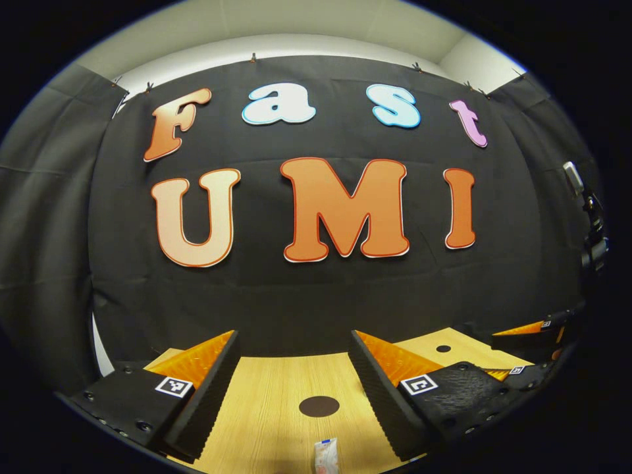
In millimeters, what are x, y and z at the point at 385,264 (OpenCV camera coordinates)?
(213, 95, 606)

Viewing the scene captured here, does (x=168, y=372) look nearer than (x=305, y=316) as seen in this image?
Yes

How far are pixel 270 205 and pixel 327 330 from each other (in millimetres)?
462

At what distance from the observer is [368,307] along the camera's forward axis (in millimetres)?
600

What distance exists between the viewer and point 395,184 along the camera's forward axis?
60.3 cm

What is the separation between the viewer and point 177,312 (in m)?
0.534

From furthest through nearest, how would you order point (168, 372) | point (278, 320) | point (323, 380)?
point (278, 320) > point (323, 380) > point (168, 372)

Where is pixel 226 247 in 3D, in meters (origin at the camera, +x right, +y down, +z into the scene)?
(-0.257, 0.036, 0.559)

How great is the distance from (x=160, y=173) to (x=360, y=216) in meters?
0.698

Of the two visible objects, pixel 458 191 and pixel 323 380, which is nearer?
pixel 323 380

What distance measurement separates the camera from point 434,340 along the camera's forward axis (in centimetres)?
57.6

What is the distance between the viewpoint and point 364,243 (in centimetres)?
58.9

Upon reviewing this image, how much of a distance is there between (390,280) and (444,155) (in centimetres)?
57.9

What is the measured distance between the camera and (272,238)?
0.573 m

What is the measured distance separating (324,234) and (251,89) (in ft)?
2.349

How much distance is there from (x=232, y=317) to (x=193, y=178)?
0.519 m

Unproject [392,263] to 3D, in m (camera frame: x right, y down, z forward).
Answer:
(0.238, 0.089, 0.609)

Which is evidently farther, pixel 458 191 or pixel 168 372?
pixel 458 191

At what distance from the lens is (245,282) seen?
56.2cm

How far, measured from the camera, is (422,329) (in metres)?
0.622

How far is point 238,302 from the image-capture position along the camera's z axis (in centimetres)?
55.8

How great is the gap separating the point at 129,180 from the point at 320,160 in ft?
2.388

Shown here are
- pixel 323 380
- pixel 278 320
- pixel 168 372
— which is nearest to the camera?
pixel 168 372
